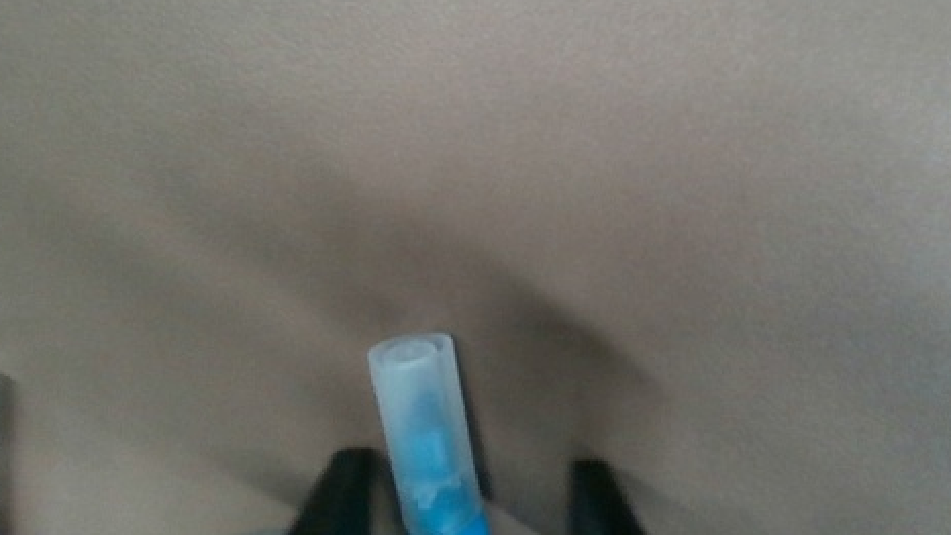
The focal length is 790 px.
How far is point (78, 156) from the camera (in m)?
0.145
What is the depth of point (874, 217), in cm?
13.6
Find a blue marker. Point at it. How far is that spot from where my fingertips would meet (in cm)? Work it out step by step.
Where the fingertips would meet: pixel (477, 501), depth: about 16.4 cm
Blue marker: pixel (413, 368), depth: about 14.4 cm
Forward = object depth - fingertip depth = 14.4 - 16.4 = -2.0 cm
Right of the fingertips: about -1.0 cm
Down from the fingertips: about -3.2 cm
Total distance = sqrt(forward^2 + right^2 + down^2) = sqrt((-2.0)^2 + (-1.0)^2 + (-3.2)^2) = 3.9 cm
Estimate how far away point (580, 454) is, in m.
0.152
